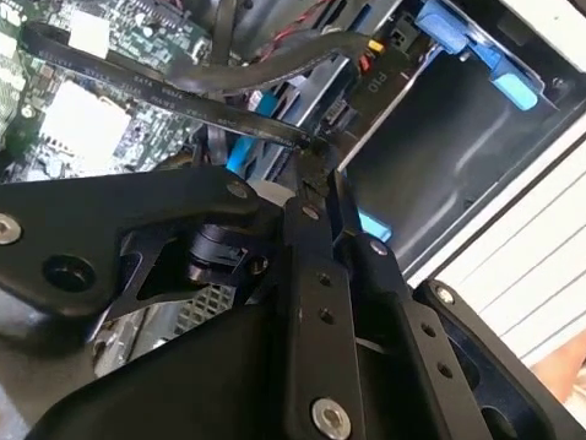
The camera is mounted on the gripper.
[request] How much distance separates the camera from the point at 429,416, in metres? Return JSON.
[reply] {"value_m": 0.073}
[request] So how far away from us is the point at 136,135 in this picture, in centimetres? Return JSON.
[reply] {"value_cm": 31.4}
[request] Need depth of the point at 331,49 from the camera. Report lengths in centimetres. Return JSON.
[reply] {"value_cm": 14.4}
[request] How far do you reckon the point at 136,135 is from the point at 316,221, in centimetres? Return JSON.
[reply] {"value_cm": 23.1}
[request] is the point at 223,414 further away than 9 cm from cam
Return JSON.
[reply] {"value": false}
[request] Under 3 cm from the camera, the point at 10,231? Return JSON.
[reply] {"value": false}
